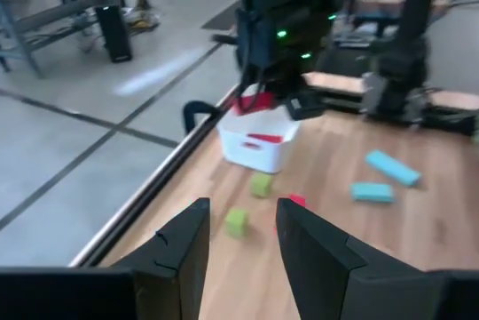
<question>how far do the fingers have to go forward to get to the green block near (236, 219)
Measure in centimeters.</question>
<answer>29.1 cm</answer>
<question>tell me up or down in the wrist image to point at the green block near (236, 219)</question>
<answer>Down</answer>
